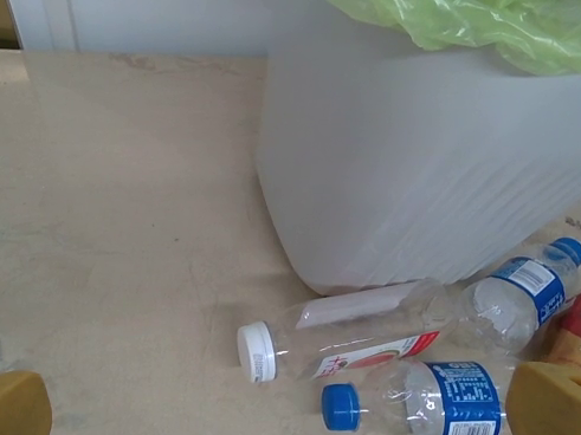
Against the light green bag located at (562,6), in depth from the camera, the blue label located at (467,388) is farther.
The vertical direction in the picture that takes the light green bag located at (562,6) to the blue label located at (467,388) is down.
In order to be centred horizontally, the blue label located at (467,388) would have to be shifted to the left.
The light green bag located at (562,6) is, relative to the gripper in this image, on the right.
